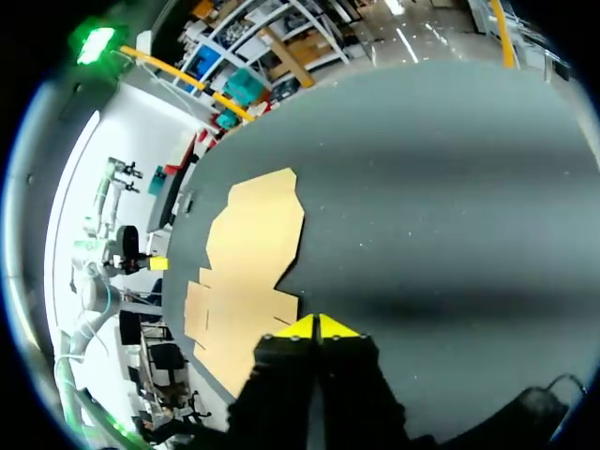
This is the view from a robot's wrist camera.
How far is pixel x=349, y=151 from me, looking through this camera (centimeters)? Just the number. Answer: 23.9
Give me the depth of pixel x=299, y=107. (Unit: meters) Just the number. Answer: 0.348
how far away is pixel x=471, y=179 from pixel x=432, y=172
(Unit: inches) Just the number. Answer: 1.7
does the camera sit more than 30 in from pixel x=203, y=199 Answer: No.
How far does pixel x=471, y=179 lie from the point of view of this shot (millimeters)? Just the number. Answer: 142
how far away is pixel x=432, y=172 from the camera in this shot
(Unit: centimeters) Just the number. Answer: 16.9
